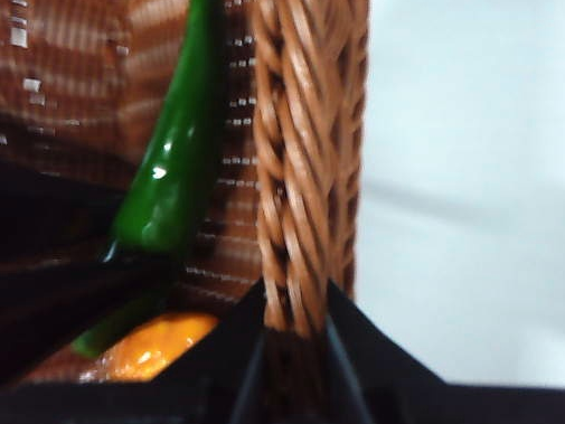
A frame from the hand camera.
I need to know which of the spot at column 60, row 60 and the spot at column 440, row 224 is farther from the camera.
the spot at column 440, row 224
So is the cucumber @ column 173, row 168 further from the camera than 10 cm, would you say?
yes
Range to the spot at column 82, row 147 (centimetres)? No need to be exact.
24 cm
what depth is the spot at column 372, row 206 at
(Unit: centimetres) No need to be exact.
30 cm
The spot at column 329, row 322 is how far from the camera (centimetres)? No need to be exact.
10 cm
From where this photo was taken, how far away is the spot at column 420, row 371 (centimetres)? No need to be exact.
8 cm
